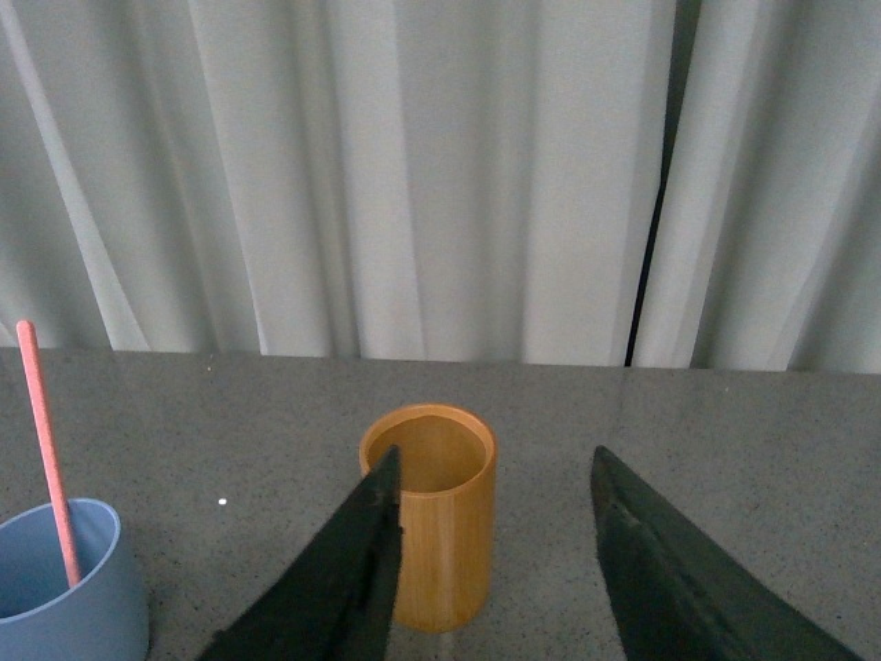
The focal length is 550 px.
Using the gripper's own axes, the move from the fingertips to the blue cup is 7.4 inches to the left, 7.8 inches down and 3.7 inches forward.
